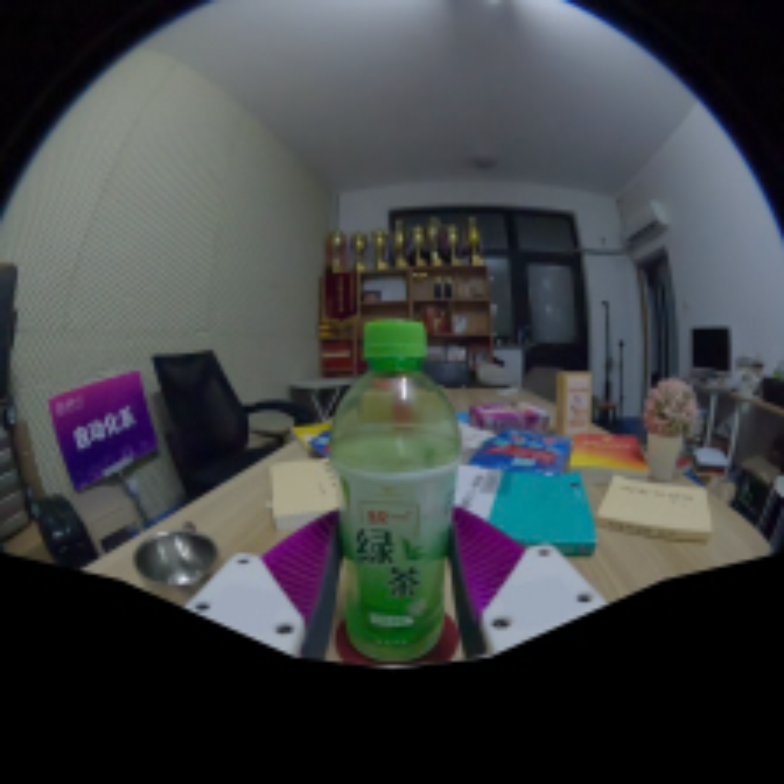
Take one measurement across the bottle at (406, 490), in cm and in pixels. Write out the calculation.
Real size ≈ 4.3 cm
Edges: (341, 490), (453, 490)
Size in the image = 453 - 341 = 112 px
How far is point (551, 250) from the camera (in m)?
3.155
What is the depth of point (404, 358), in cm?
11.7
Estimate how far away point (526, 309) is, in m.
3.329
